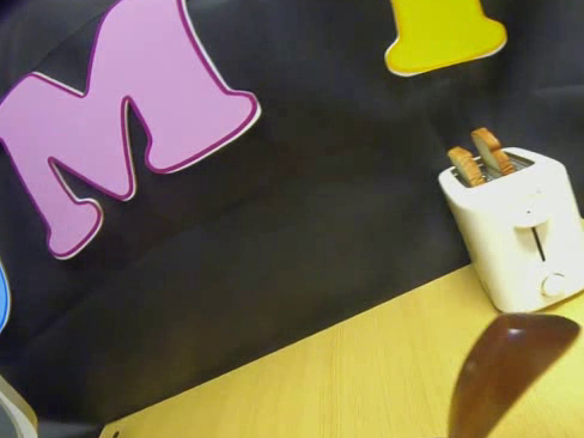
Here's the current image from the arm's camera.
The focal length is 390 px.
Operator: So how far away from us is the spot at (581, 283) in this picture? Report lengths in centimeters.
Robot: 30 cm
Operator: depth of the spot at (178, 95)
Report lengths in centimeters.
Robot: 42 cm
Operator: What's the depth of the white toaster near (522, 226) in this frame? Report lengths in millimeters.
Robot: 290 mm
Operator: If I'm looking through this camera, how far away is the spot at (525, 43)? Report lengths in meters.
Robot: 0.39 m
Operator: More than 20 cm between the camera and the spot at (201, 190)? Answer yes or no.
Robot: Yes
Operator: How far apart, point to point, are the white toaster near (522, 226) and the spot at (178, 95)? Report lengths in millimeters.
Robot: 408 mm
